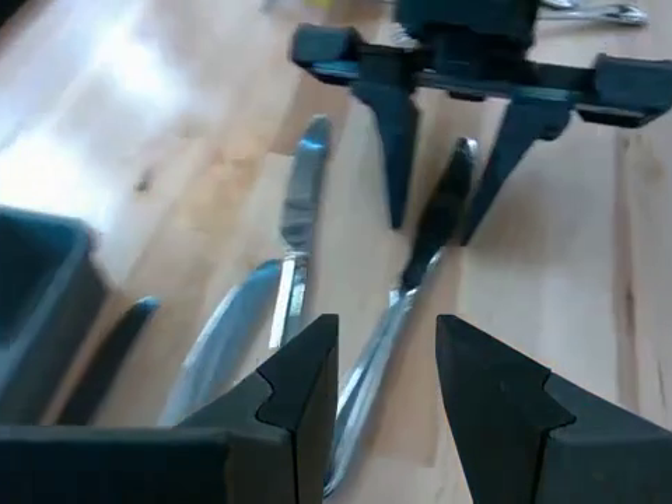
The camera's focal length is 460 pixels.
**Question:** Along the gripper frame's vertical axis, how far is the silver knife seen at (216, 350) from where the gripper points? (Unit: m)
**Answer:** 0.067 meters down

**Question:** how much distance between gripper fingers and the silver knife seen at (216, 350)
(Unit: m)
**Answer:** 0.143 meters

